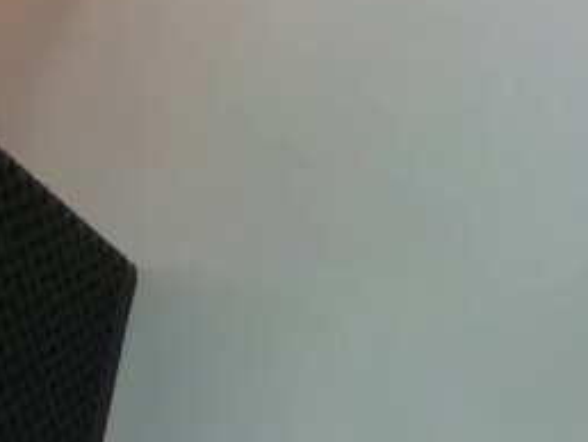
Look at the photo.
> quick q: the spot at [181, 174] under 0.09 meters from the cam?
no
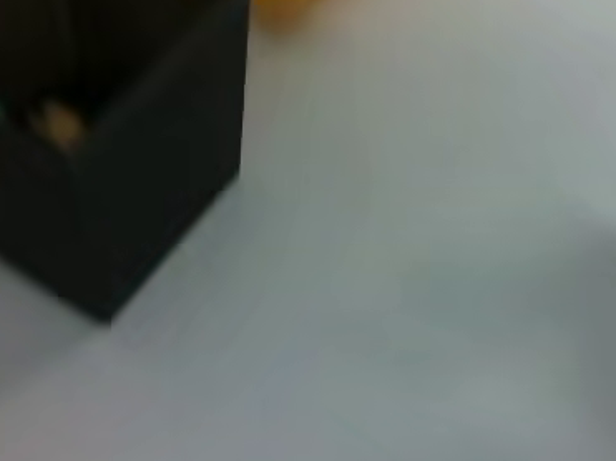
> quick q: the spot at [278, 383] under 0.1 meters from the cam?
no
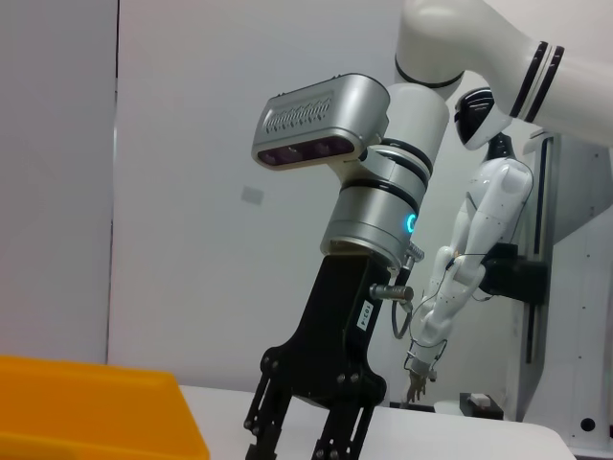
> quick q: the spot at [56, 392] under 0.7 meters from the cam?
yes
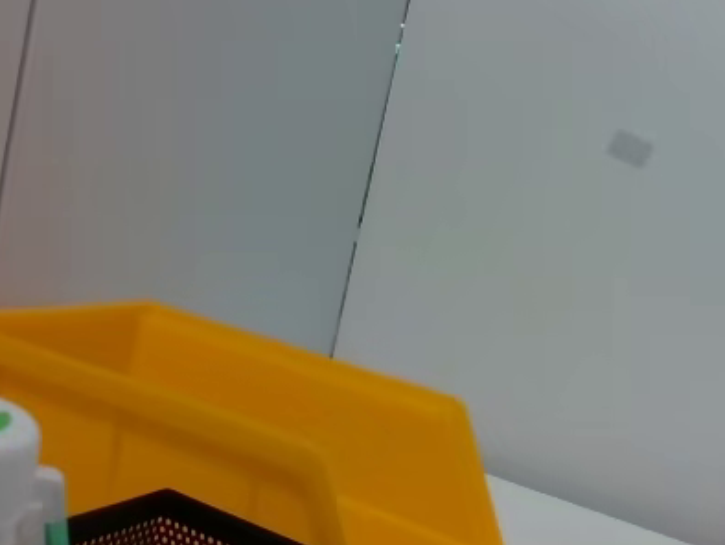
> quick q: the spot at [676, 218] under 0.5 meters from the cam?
no
